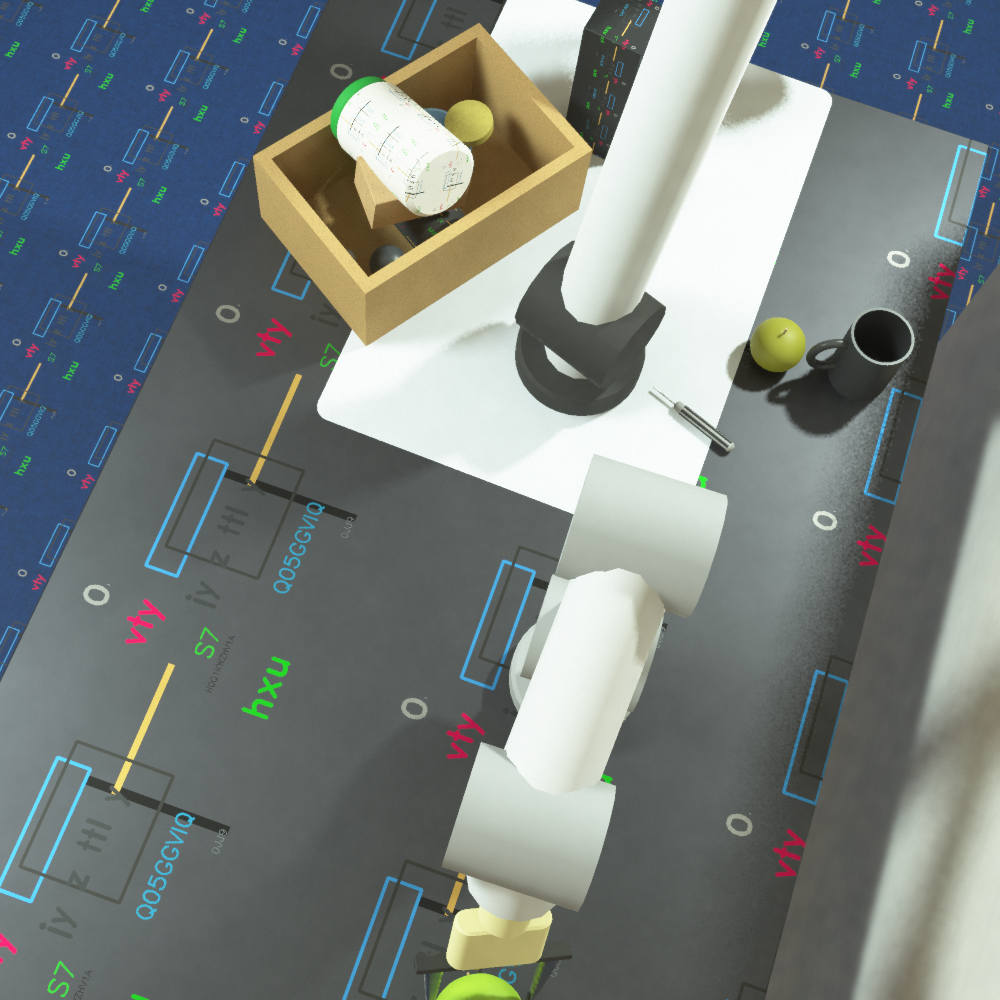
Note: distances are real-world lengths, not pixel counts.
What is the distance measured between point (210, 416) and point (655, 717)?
56.4cm

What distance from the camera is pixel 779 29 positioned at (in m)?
2.74

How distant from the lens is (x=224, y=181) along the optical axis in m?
2.54

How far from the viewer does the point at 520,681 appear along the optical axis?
1501 mm

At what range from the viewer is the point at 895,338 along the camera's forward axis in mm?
1647

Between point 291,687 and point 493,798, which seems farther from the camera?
point 291,687

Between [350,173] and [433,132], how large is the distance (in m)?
0.22

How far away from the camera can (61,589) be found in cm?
153.5

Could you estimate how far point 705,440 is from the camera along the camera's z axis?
1647 mm

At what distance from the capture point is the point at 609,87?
5.399ft

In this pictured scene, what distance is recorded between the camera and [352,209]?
5.618 feet

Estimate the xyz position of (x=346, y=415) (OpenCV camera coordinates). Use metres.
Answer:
(-0.164, -0.091, 1.626)

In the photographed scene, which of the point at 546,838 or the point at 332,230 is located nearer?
the point at 546,838

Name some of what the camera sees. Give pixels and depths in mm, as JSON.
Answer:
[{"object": "mug", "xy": [877, 343], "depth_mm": 1679}, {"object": "jar", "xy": [402, 145], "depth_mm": 1532}]

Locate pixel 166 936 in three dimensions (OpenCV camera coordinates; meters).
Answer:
(-0.313, 0.410, 1.424)

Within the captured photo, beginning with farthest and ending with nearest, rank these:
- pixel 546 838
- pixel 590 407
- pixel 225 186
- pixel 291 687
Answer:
pixel 225 186 → pixel 590 407 → pixel 291 687 → pixel 546 838

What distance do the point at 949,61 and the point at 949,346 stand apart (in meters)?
0.83

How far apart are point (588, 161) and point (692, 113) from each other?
1.302ft
